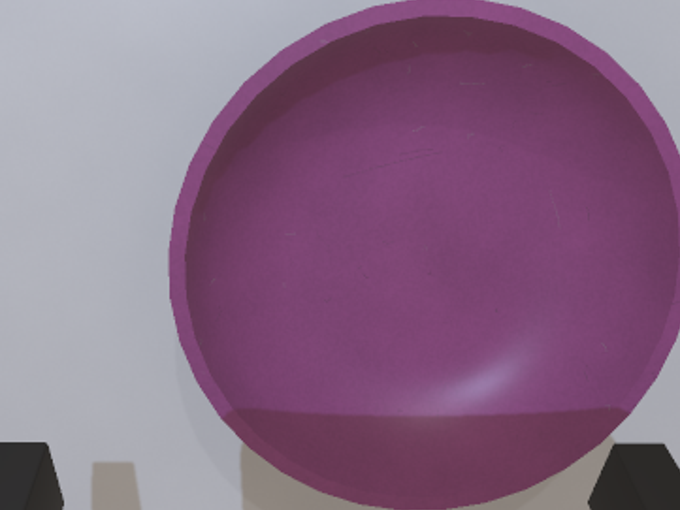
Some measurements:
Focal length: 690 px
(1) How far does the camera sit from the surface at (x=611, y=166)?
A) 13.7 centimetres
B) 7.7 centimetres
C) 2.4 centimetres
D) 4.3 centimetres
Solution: A) 13.7 centimetres
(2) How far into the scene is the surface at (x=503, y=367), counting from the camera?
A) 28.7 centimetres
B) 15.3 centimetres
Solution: B) 15.3 centimetres
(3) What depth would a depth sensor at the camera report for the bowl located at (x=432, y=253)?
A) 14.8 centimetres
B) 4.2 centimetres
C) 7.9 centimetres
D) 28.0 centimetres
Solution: A) 14.8 centimetres
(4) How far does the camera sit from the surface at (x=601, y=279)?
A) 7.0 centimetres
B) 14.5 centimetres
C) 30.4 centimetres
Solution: B) 14.5 centimetres
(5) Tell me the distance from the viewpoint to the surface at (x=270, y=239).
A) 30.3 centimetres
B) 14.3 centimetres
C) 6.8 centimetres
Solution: B) 14.3 centimetres
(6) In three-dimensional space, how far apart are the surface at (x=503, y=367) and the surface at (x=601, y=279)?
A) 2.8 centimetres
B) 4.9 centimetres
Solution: A) 2.8 centimetres
